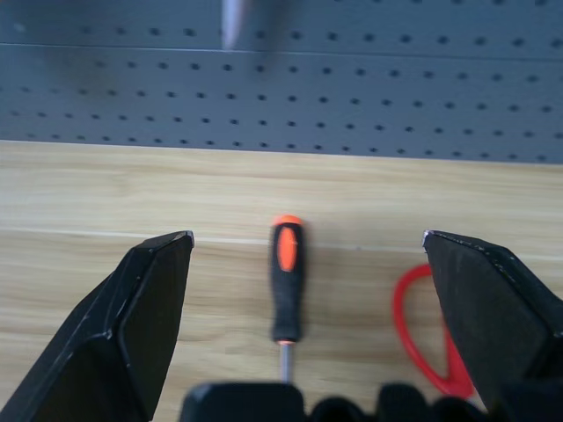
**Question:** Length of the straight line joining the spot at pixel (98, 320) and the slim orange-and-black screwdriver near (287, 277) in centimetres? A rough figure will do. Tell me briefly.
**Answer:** roughly 16 cm

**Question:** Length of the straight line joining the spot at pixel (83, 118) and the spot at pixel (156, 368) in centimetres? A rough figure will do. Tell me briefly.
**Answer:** roughly 30 cm

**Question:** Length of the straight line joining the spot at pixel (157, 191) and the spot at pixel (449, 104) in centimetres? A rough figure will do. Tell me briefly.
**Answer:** roughly 24 cm

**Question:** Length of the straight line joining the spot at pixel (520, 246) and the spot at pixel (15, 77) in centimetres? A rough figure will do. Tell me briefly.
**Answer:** roughly 41 cm

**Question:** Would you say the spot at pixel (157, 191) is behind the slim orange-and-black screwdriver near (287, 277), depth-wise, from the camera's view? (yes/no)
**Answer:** Yes

